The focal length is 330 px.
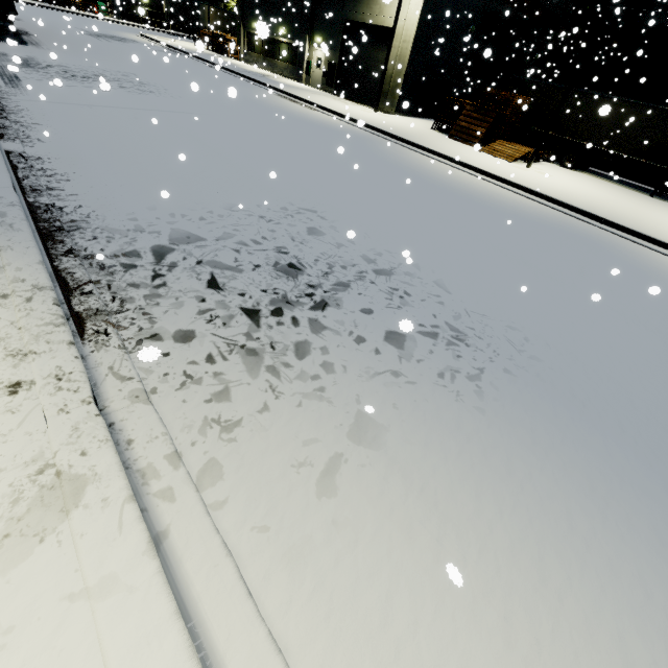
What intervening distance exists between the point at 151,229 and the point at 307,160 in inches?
277

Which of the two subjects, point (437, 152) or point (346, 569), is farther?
point (437, 152)

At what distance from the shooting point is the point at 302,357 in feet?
13.6

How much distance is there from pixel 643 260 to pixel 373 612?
40.1 ft

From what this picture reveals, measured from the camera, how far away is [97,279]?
14.8ft

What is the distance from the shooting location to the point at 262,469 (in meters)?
2.98

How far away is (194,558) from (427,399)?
9.14 feet

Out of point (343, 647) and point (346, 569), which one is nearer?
point (343, 647)

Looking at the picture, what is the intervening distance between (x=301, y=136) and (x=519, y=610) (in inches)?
610

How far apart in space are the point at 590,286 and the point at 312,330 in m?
6.87

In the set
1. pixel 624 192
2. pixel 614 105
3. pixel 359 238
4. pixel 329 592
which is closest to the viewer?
pixel 329 592

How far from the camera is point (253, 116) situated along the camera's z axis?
49.4ft

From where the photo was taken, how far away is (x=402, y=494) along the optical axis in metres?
3.04

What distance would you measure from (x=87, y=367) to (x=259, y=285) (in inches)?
97.5

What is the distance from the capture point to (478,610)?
2484 millimetres

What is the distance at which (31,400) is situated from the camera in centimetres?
278

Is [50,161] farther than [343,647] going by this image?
Yes

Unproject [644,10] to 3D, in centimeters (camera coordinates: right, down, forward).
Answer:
(2577, -2681, 2772)

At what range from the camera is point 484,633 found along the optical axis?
7.84 feet

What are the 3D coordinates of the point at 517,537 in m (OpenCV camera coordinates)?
(1.62, 1.80, 2.96)

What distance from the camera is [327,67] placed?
26859 millimetres

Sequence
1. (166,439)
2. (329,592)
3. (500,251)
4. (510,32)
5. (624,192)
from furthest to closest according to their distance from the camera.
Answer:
(510,32), (624,192), (500,251), (166,439), (329,592)

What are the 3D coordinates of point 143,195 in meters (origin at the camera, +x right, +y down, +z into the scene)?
(-3.85, -2.79, 6.74)
